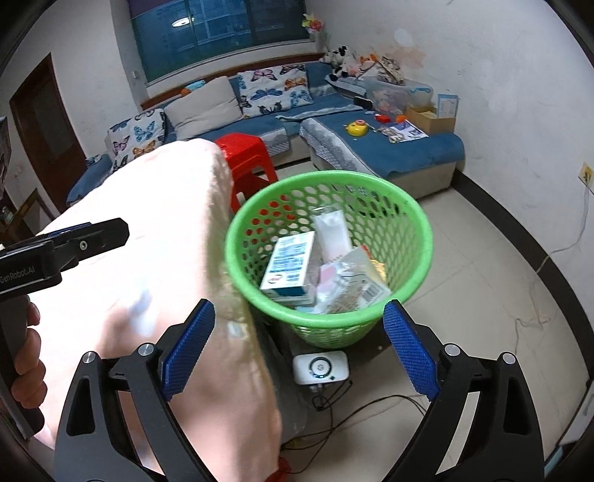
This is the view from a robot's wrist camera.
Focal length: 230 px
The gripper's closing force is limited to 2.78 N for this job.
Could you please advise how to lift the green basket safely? Please grip it firmly by the rim and keep it level so that the items inside don't spill out.
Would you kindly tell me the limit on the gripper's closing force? The gripper's closing force is limited to 2.78 N.
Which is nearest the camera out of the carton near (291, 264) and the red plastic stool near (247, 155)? In this photo, of the carton near (291, 264) and the red plastic stool near (247, 155), the one closer to the camera is the carton.
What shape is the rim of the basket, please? Round, like a circle.
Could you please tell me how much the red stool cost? Sorry, the photo can't show that.
